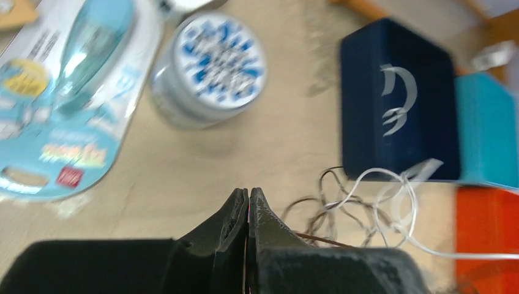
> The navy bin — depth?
395 mm
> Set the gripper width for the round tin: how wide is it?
60 mm
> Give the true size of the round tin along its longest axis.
85 mm
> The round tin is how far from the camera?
157 mm
